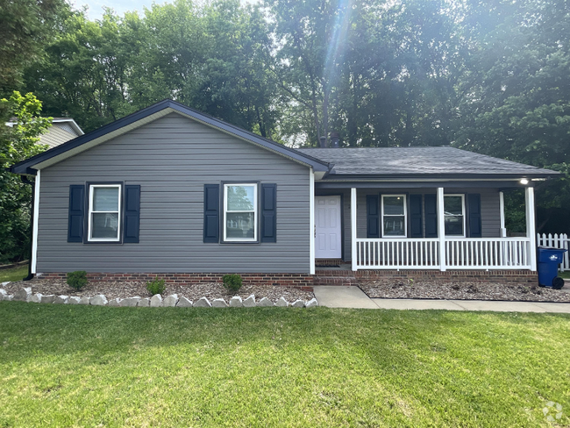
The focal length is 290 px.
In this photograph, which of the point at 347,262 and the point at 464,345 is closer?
the point at 464,345

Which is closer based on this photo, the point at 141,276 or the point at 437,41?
the point at 141,276

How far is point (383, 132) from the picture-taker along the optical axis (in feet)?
71.1

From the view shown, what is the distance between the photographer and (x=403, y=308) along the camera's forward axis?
534 cm

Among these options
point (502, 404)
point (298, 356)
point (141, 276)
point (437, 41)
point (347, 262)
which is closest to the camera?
point (502, 404)

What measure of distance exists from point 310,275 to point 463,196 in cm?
565

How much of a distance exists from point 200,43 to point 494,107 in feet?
65.3

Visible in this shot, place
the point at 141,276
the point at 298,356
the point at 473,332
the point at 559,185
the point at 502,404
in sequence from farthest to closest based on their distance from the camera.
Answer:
the point at 559,185, the point at 141,276, the point at 473,332, the point at 298,356, the point at 502,404

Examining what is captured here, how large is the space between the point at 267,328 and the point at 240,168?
389cm

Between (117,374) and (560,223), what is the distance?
1661 centimetres

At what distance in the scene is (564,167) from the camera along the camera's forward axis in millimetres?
10719

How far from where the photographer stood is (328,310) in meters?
5.05

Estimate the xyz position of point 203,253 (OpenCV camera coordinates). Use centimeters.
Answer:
(-190, 94, 675)

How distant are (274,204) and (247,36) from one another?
18501 mm

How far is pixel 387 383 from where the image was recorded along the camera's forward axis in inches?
111

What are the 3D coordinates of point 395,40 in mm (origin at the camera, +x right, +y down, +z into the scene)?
(7792, -12262, 20406)

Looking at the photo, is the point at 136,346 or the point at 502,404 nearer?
the point at 502,404

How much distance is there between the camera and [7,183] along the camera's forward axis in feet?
28.0

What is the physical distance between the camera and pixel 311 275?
6711 millimetres

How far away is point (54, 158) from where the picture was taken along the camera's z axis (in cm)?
670

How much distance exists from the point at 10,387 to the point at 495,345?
5.42m

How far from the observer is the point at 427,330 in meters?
4.18

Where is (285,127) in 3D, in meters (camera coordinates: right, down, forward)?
(0.04, -7.56, 25.22)
